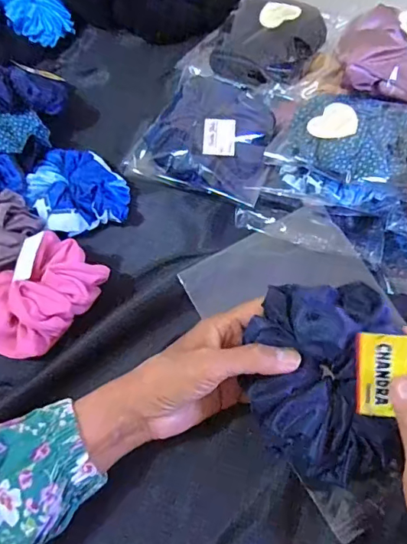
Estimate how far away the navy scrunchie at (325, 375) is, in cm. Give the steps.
Opposite edges: (322, 286), (322, 488)
True size ≈ 13.6 cm
Size in pixels = 488 - 286 = 202 px
Focal length ≈ 470 px
Distance from the camera = focal length × true size / size in pixels = 470 × 13.6 / 202 = 31.6 cm
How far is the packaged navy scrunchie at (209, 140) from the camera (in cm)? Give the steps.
Opposite edges: (134, 146), (262, 183)
True size ≈ 14.0 cm
Size in pixels = √((262 - 134)² + (183 - 146)²) = 133 px
Distance from the camera = focal length × true size / size in pixels = 470 × 14.0 / 133 = 49.5 cm
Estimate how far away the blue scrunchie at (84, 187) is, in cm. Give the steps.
Opposite edges: (24, 194), (130, 194)
True size ≈ 10.9 cm
Size in pixels = 130 - 24 = 106 px
Distance from the camera = focal length × true size / size in pixels = 470 × 10.9 / 106 = 48.3 cm
